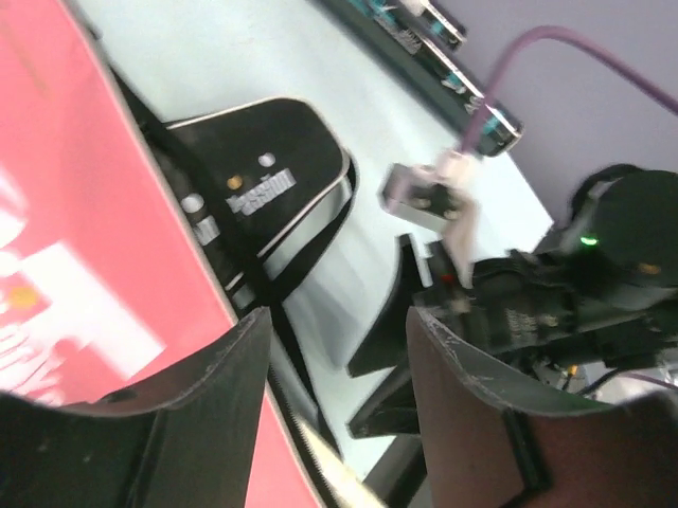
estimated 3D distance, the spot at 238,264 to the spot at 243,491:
22 centimetres
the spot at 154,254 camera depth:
26 centimetres
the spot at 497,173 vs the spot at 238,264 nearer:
the spot at 238,264
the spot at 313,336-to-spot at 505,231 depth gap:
23 centimetres
